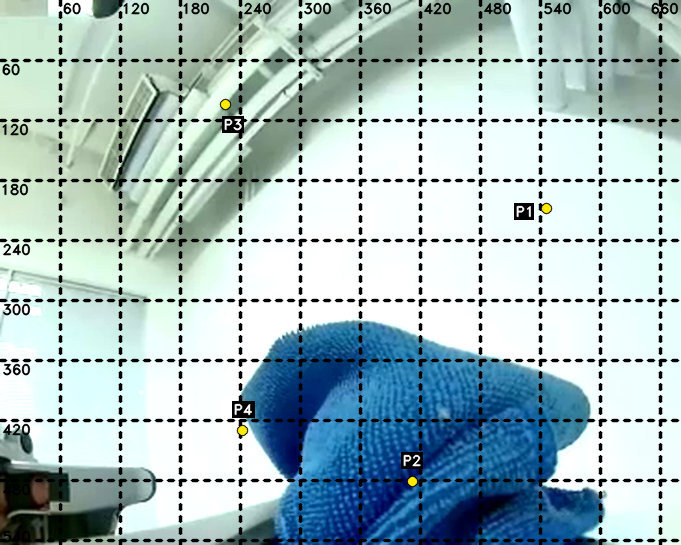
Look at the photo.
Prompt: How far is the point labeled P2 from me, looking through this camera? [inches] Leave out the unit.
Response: 1.7

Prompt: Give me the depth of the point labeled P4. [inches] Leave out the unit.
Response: 48.2

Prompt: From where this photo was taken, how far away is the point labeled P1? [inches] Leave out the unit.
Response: 28.4

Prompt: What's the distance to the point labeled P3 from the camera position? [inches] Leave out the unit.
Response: 59.4

